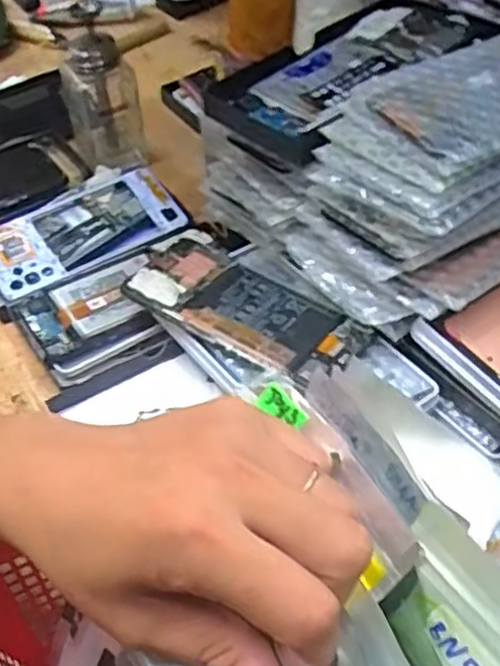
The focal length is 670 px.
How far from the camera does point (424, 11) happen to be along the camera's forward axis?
52.2cm

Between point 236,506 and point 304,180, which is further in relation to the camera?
point 304,180

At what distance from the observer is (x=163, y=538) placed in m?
0.192

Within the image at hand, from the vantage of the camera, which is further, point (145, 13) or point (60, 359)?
point (145, 13)

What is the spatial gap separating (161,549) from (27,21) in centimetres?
74.2

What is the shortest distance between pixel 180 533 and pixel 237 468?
0.099 feet

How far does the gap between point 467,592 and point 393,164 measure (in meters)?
0.249

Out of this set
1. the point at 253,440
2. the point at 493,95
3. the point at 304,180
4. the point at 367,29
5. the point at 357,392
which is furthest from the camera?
the point at 367,29

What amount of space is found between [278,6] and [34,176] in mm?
287

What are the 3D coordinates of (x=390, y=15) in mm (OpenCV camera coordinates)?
(91, -204, 520)

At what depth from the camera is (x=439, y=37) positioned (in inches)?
19.47

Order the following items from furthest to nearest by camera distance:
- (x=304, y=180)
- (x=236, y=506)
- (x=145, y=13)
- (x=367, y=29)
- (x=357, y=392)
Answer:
(x=145, y=13)
(x=367, y=29)
(x=304, y=180)
(x=357, y=392)
(x=236, y=506)

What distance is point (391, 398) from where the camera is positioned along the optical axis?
0.281 meters

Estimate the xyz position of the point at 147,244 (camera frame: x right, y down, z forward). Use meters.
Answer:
(-0.081, -0.063, 0.540)

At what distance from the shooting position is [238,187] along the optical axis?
0.497 m

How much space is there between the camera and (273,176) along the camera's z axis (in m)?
0.472

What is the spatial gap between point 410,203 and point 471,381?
0.108 m

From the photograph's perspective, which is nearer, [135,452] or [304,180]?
[135,452]

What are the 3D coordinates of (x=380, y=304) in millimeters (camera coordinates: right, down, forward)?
(76, -12, 415)

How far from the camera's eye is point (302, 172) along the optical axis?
43.9 cm

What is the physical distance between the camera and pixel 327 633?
0.184 meters

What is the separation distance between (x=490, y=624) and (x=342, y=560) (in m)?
0.052

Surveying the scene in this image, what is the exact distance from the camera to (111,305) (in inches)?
18.97
